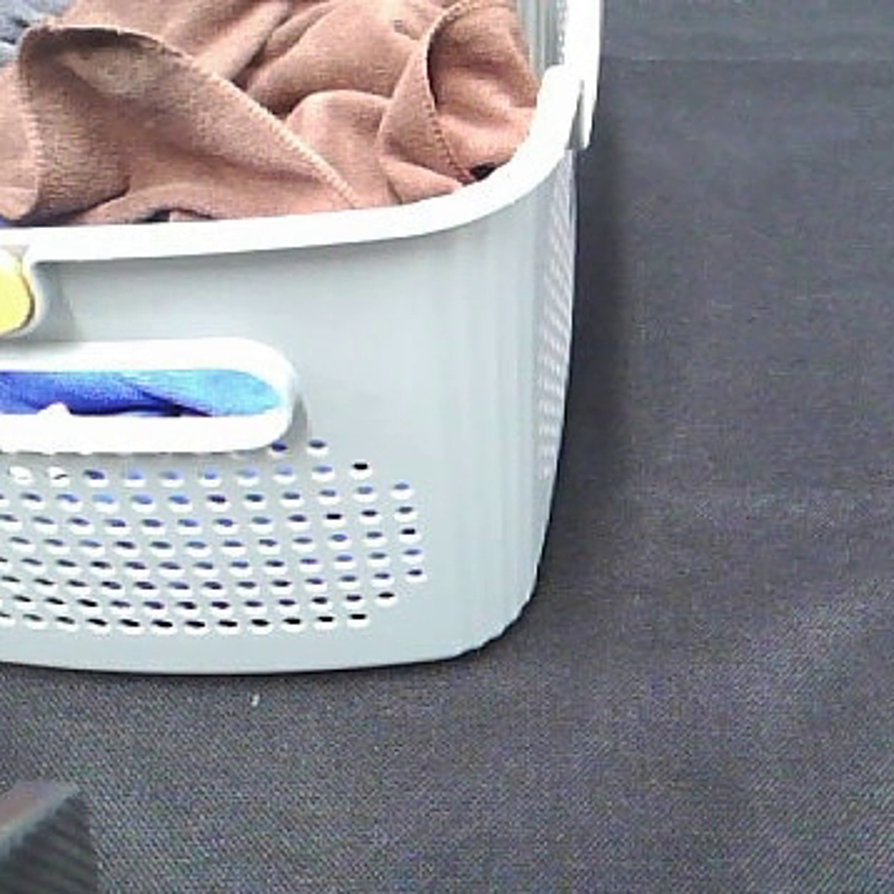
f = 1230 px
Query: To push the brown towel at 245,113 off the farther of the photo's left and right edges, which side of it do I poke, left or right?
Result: left
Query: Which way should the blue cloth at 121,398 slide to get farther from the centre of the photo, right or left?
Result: left
